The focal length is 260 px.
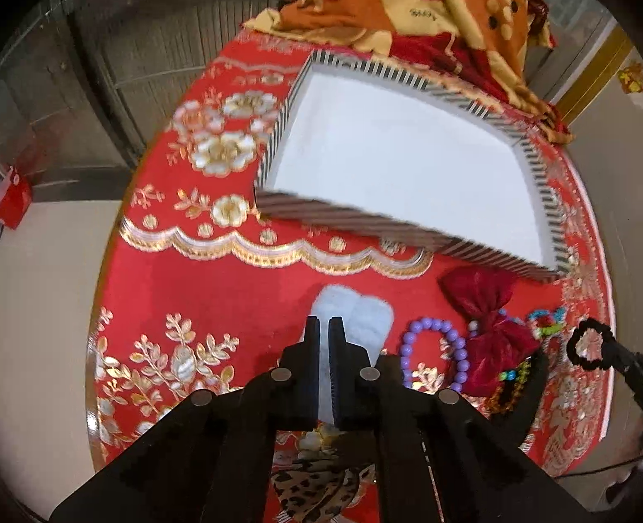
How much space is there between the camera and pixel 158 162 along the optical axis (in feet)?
0.603

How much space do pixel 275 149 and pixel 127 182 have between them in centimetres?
135.8

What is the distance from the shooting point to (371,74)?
253 mm

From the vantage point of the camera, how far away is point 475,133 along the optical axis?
0.276 m

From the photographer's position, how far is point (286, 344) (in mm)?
166

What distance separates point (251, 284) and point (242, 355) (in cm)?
5.0

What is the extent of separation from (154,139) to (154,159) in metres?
0.032

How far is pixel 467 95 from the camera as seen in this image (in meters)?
0.323

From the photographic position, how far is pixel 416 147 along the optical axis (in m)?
0.240

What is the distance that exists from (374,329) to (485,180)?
23.3cm

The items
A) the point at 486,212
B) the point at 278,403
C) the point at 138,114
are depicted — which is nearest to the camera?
the point at 278,403

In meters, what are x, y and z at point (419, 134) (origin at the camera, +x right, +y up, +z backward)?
(0.111, 0.144, -0.249)

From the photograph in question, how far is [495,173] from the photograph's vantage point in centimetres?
25.5

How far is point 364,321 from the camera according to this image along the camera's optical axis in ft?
0.477

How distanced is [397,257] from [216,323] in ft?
0.476

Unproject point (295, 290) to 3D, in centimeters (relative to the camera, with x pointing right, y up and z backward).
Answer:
(-1.9, -2.0, -17.8)

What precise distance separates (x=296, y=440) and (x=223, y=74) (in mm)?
387

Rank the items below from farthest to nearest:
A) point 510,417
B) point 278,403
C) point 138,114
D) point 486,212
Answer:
point 138,114, point 486,212, point 510,417, point 278,403

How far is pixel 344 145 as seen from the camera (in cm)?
22.5

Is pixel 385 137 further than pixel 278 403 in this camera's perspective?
Yes

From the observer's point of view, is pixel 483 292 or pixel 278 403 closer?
pixel 278 403

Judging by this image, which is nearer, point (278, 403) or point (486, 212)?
point (278, 403)

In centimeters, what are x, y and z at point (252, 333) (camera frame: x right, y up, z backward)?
(-4.7, -4.9, -16.5)
